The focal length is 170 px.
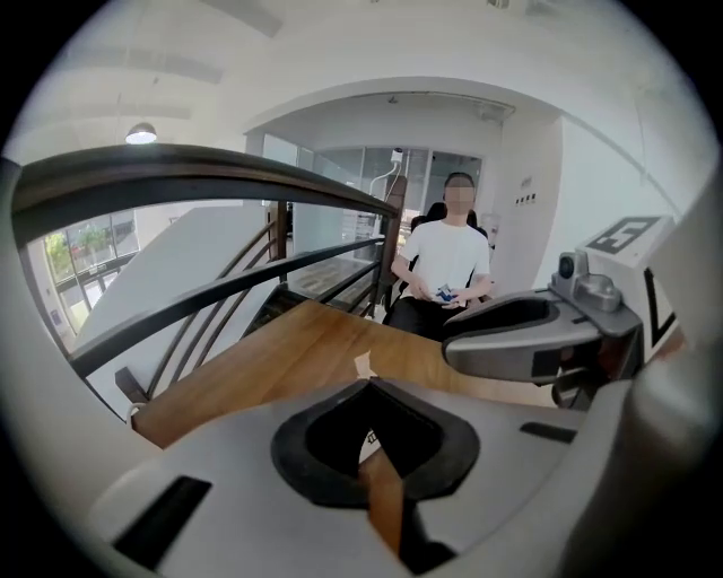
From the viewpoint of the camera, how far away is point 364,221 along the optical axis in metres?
3.544

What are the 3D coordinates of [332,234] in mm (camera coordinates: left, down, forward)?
(735, -1322, 3799)

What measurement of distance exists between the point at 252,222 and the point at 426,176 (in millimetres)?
2907

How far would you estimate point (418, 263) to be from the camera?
3.497ft

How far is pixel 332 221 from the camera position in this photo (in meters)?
3.714

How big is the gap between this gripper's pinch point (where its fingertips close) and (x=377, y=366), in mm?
131

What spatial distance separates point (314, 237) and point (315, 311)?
13.127 feet

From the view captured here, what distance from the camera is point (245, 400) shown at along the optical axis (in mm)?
150

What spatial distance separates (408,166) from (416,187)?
43.9 cm

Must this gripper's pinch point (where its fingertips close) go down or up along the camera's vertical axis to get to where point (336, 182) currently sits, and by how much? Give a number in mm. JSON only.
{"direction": "up", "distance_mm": 382}

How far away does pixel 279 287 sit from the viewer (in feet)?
6.939

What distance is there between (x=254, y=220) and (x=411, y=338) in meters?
2.131

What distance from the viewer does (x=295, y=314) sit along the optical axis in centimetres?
32.0

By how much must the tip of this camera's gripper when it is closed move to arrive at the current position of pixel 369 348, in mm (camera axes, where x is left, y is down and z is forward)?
(-1, 38, 152)

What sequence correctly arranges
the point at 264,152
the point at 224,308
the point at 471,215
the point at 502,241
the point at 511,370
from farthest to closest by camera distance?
the point at 264,152 > the point at 502,241 > the point at 224,308 > the point at 471,215 > the point at 511,370

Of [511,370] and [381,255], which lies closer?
[511,370]

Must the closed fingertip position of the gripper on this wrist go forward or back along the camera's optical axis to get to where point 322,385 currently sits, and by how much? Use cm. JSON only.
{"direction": "forward", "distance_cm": 8.1}

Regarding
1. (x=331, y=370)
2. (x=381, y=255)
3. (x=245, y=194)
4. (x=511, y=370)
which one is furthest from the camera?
(x=381, y=255)

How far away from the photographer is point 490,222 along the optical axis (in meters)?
1.932

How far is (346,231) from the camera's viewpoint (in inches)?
145.53

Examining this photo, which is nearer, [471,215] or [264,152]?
[471,215]

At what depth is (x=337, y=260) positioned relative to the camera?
12.394 ft

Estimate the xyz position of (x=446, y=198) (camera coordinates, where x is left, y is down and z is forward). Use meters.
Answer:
(-0.456, -0.517, 0.821)

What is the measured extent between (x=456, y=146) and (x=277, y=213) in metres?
3.061

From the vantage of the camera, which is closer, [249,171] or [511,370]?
[511,370]

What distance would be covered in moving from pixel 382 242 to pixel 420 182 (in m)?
2.502

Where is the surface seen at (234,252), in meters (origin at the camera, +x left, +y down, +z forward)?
(1.379, -0.413, 1.528)
